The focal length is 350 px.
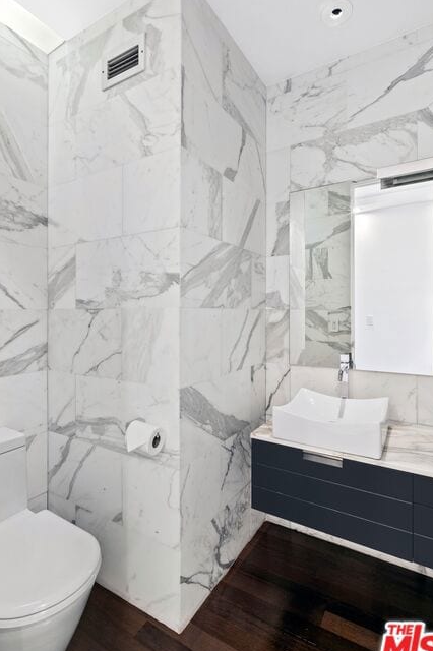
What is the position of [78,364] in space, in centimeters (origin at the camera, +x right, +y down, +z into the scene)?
(-67, 19, 172)

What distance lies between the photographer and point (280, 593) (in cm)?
164

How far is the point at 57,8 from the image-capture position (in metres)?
1.53

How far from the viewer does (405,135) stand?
171cm

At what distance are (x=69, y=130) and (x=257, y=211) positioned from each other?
1057 millimetres

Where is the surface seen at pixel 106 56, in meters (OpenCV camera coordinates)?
(-0.50, -1.22, 1.56)

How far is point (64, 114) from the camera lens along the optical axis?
1.75m

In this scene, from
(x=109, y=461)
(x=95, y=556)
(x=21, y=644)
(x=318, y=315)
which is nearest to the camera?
(x=21, y=644)

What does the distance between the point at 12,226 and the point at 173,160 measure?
2.97 ft

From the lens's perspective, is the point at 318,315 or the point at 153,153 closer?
the point at 153,153

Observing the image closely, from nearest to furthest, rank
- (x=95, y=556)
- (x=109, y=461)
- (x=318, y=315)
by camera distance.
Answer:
(x=95, y=556) → (x=109, y=461) → (x=318, y=315)

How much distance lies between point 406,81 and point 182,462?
208cm

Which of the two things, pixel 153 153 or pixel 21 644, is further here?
pixel 153 153

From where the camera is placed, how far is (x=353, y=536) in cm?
143

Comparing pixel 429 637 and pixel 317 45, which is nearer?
pixel 429 637

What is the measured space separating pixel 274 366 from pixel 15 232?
5.13 ft

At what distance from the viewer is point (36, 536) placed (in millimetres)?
1417

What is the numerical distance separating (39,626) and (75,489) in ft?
2.31

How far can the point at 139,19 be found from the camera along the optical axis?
1448 mm

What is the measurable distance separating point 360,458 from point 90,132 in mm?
1858

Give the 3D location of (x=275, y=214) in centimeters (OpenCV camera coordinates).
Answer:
(36, -67, 209)

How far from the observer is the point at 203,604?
5.17 ft

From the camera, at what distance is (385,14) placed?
1.58m
